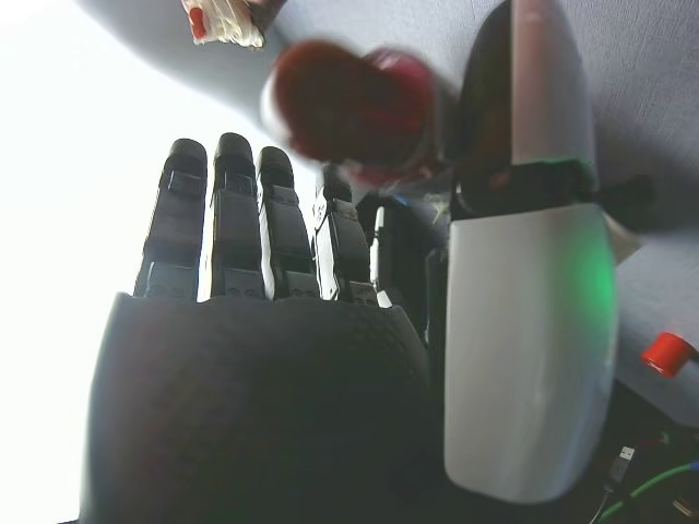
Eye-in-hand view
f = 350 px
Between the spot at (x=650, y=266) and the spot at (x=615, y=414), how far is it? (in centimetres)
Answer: 55.0
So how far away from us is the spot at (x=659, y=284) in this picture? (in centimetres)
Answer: 26.7
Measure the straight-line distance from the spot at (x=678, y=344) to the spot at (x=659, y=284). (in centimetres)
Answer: 9.5
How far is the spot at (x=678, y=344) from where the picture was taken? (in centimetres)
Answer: 31.1
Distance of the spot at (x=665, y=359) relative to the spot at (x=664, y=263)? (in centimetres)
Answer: 13.9
